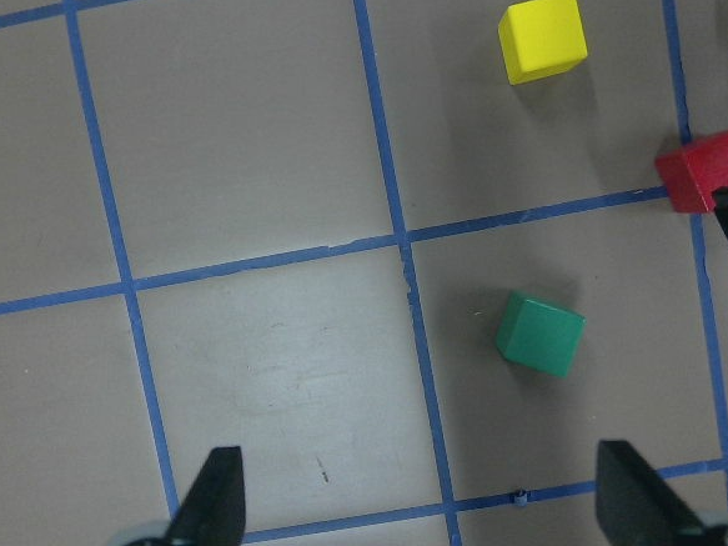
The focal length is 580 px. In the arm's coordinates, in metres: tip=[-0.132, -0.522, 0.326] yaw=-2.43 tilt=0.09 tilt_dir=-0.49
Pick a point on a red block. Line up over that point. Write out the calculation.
Red block: pixel (721, 159)
Going straight down, the gripper lands at: (401, 304)
Error right in the image ≈ 0.234 m
Error up in the image ≈ 0.107 m
Image right, in the arm's axes = (cos(yaw), sin(yaw)) = (cos(-2.43), sin(-2.43)) = (-0.757, -0.653)
Image up, in the arm's axes = (-sin(yaw), cos(yaw)) = (0.653, -0.757)
Move = error right × image right + error up × image up = 0.234 × (-0.757, -0.653) + 0.107 × (0.653, -0.757) = (-0.107, -0.234) m
New position = tip + move = (-0.132, -0.522) + (-0.107, -0.234) = (-0.239, -0.756) m
Length of the move = √((-0.107)² + (-0.234)²) = 0.257 m
Lined up already (within 0.02 m)? 0.257 ≥ 0.02, so no
